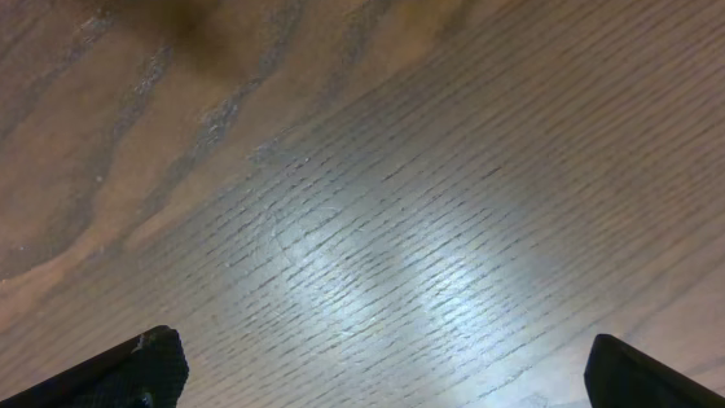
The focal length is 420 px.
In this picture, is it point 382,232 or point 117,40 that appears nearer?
point 117,40

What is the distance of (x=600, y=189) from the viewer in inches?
6.69

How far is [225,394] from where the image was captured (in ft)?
0.68

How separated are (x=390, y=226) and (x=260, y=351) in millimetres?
88

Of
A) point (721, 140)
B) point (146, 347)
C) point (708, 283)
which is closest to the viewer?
point (146, 347)

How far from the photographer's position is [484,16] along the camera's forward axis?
14.0cm

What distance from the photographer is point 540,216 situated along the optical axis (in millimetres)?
174

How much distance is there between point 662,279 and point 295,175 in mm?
177

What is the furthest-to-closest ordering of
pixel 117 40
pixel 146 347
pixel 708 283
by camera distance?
pixel 708 283 → pixel 117 40 → pixel 146 347

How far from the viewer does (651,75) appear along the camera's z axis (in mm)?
151

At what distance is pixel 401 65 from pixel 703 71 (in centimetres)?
11.4

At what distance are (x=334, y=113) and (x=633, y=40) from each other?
0.11 meters

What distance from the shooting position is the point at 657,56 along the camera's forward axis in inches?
5.83

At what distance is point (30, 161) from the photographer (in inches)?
6.06

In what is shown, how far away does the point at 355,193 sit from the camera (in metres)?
0.17

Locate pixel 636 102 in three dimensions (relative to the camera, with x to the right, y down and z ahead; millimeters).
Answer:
(104, -38, 155)

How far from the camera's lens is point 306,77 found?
0.15 metres

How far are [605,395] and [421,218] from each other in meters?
0.10

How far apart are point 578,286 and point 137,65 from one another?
0.20 metres

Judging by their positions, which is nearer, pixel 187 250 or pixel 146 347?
pixel 146 347

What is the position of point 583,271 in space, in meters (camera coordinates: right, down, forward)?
(0.101, 0.031, 0.187)

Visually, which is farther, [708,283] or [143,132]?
[708,283]

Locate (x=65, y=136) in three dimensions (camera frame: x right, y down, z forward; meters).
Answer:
(-0.104, -0.024, 0.151)
